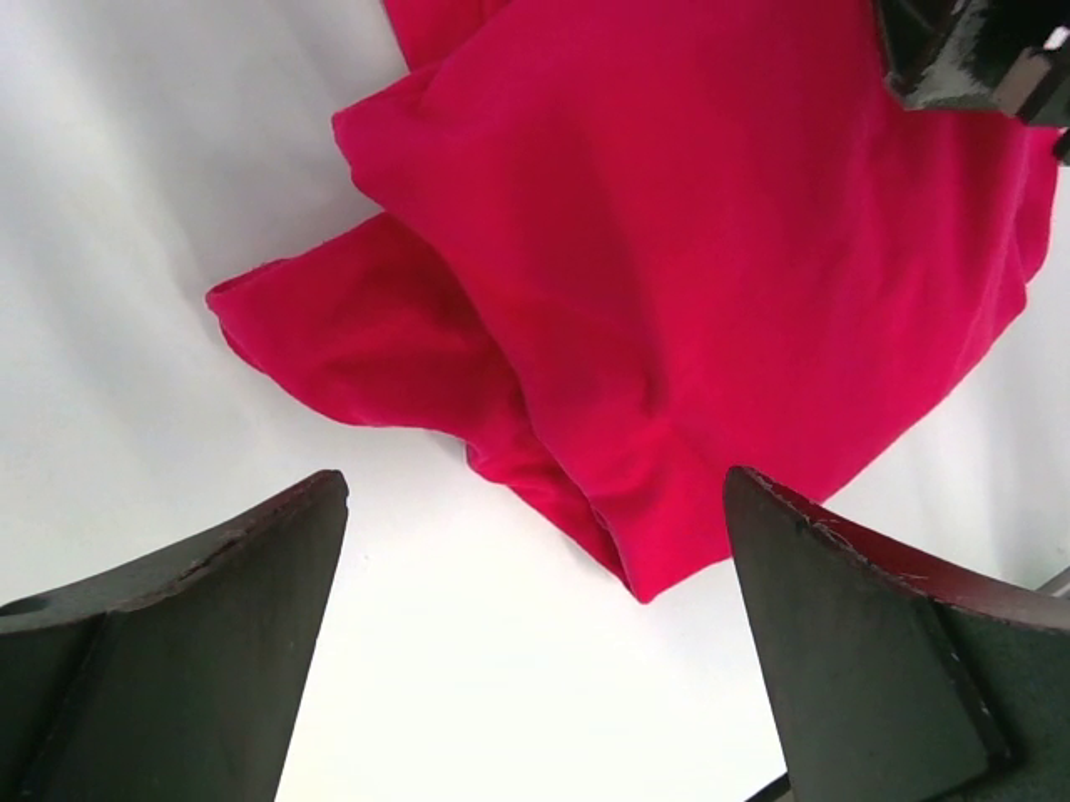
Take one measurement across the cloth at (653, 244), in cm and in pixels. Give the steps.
True size ~ 19.3 cm
Endpoints: (395, 85), (926, 412)
Apparent size = sqrt((926 - 395)**2 + (412 - 85)**2) = 624 px
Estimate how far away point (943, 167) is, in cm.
17.5
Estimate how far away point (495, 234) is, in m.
0.166
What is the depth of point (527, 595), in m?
0.249
